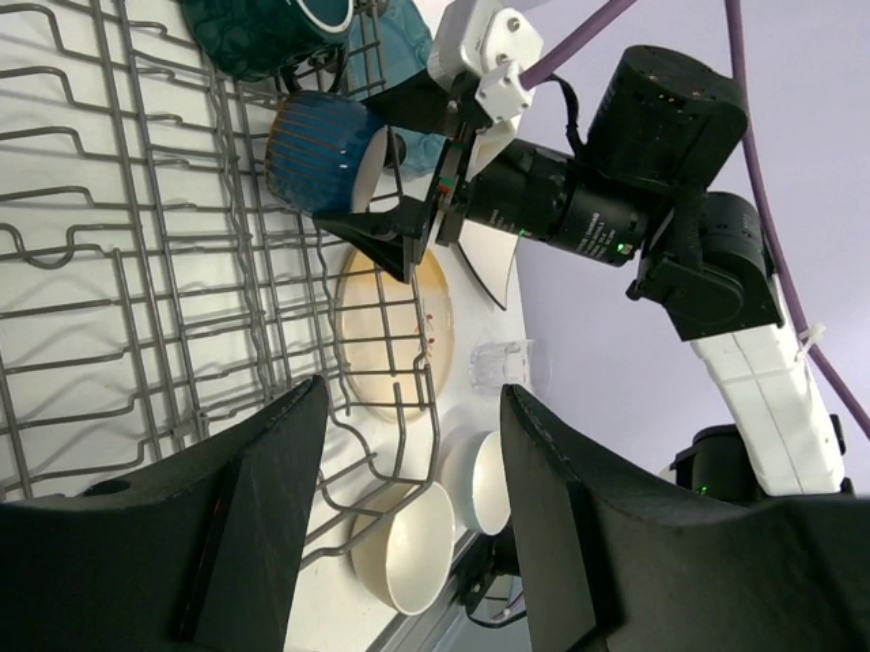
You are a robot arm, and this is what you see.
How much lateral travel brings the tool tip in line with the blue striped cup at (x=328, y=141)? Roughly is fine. Approximately 7 centimetres left.
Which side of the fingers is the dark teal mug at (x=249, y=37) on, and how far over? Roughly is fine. Looks like 12 centimetres left.
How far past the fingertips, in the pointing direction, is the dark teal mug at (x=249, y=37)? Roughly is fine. Looks like 30 centimetres.
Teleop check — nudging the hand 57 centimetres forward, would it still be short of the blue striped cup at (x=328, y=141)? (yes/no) no
